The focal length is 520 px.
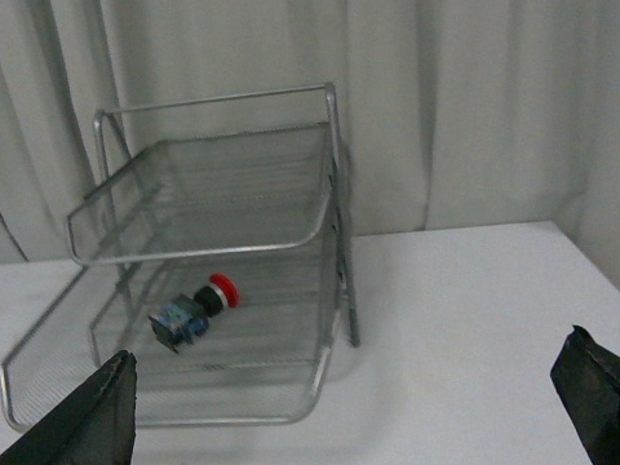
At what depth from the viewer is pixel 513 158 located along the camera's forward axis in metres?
0.720

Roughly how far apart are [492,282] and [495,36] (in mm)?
300

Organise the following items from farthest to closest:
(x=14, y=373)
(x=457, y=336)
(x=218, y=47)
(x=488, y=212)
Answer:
1. (x=488, y=212)
2. (x=218, y=47)
3. (x=457, y=336)
4. (x=14, y=373)

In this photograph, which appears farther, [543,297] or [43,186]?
[43,186]

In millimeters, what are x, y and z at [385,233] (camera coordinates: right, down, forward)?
(114, 1, 792)

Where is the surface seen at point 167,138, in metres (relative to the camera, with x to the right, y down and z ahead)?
(-0.195, -0.128, 0.695)

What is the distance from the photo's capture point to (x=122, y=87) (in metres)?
0.665

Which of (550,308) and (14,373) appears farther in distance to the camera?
(550,308)

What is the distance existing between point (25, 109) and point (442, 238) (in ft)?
2.019

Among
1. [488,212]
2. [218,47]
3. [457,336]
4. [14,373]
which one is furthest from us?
[488,212]

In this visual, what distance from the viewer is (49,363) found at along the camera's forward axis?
16.72 inches

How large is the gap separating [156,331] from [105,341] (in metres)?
0.124

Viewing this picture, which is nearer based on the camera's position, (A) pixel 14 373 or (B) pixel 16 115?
(A) pixel 14 373

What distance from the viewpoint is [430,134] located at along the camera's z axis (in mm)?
705

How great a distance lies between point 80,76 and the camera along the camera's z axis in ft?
2.154

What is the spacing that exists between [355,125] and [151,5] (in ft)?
0.979

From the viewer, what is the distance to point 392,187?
74.6 cm

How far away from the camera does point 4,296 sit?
73.3 cm

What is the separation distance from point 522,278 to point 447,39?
310 millimetres

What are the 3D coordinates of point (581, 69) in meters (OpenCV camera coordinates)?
(0.338, -0.204, 0.656)

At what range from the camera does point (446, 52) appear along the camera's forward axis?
0.644 m

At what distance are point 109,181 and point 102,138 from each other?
0.179ft

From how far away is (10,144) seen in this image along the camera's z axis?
0.730 meters
